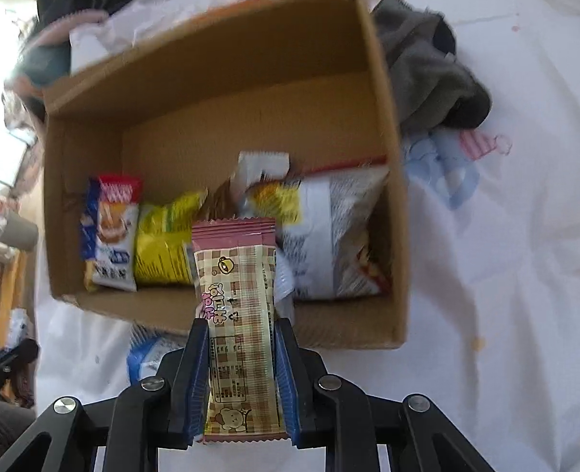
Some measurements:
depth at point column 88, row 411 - 0.06 metres
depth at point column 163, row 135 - 0.27 metres
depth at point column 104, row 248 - 0.22 metres
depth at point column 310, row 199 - 0.17 metres
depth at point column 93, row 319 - 0.28 metres
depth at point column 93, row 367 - 0.26 metres
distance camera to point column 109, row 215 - 0.22 metres
